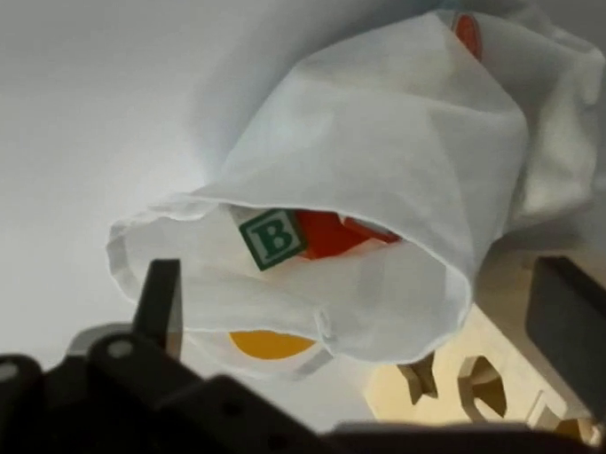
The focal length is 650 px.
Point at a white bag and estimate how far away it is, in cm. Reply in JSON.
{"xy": [384, 142], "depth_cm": 27.8}
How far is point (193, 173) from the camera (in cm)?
34.8
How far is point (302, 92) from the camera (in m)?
0.302
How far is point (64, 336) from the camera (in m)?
0.381
